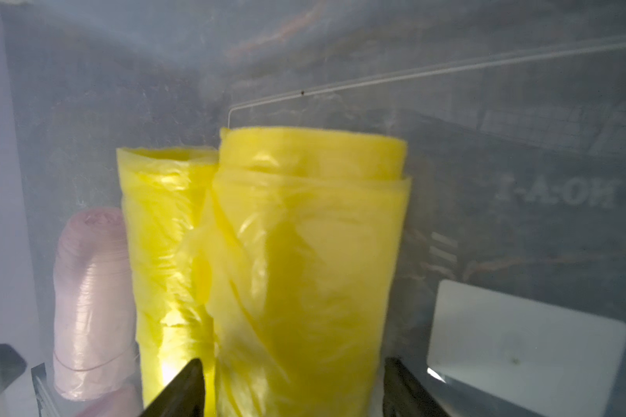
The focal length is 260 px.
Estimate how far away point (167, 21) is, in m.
0.139
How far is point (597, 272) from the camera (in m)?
0.064
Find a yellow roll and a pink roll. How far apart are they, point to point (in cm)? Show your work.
Yellow roll: at (166, 177), depth: about 8.2 cm
Pink roll: at (95, 312), depth: about 17.2 cm
Offset across the image: about 11.1 cm
Depth offset = 17.2 - 8.2 = 9.0 cm
Straight-line distance = sqrt(offset across the image^2 + depth offset^2) = sqrt(11.1^2 + 9.0^2) = 14.3 cm
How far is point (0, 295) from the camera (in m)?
0.415
